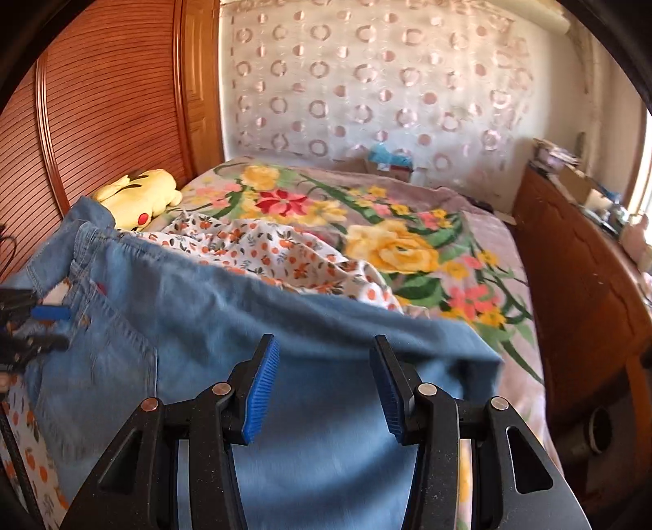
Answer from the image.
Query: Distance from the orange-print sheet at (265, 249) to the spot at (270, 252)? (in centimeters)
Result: 1.9 cm
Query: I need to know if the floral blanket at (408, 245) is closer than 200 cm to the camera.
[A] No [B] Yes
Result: B
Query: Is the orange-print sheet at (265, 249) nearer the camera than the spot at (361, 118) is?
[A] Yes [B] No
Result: A
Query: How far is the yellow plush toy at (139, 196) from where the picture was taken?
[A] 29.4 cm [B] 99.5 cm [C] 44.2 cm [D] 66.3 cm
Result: D
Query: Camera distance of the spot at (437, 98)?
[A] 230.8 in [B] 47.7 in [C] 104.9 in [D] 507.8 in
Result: B
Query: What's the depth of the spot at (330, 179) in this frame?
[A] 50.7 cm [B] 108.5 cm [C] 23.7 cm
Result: B
